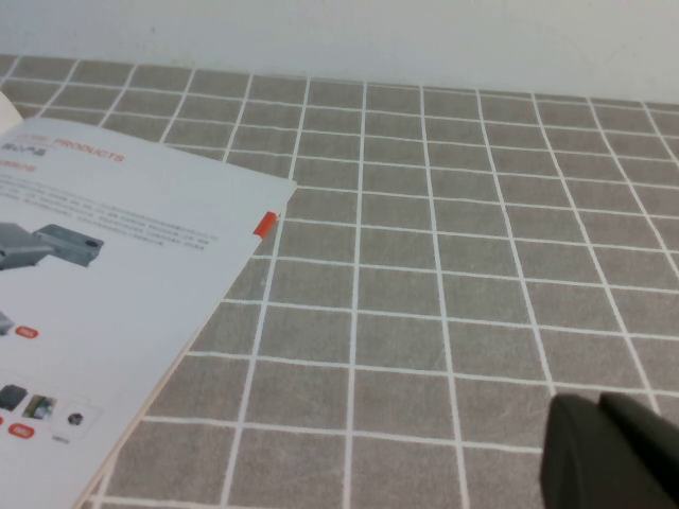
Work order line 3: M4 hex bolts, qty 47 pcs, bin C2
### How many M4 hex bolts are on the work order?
47 pcs

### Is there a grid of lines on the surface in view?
Yes, there is.

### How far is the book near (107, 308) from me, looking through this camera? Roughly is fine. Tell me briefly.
Roughly 33 centimetres.

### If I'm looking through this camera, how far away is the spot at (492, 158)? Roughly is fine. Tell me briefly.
48 centimetres.

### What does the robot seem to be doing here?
It may be getting ready to handle the printed brochure on the left, but the gripper isn't touching it yet.

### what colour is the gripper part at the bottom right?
It's black.

